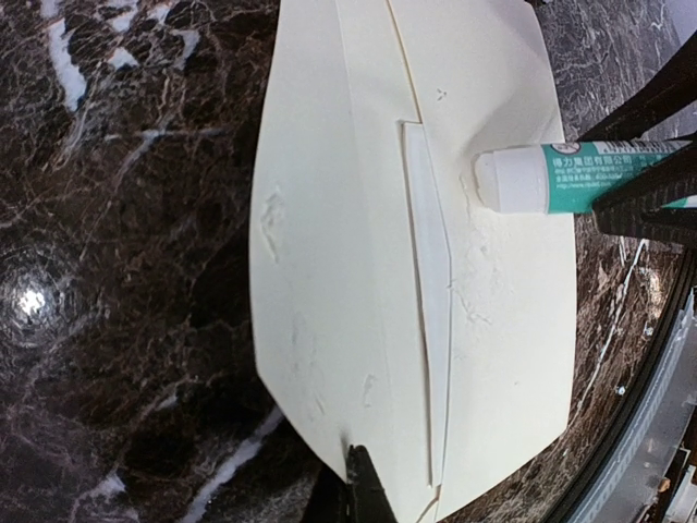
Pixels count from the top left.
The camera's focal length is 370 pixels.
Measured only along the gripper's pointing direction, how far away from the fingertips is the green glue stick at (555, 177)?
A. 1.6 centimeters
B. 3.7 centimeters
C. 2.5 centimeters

B

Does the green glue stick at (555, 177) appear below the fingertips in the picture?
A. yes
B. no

B

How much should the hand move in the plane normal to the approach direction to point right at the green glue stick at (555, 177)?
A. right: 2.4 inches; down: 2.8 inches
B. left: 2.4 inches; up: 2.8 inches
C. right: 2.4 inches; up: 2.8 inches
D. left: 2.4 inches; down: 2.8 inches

C

